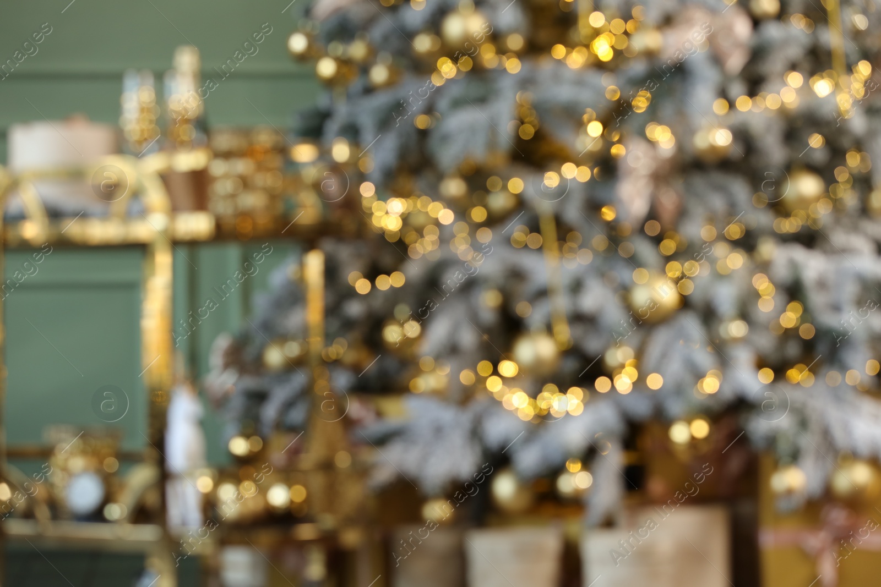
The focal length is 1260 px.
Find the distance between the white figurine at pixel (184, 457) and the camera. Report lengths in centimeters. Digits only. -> 253.2
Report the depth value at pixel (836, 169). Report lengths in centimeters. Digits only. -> 282.6
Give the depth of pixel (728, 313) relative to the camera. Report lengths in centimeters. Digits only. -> 259.0
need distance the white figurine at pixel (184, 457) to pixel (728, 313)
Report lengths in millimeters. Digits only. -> 1144
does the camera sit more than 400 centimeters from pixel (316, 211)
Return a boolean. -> False
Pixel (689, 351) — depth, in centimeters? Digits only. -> 255.8
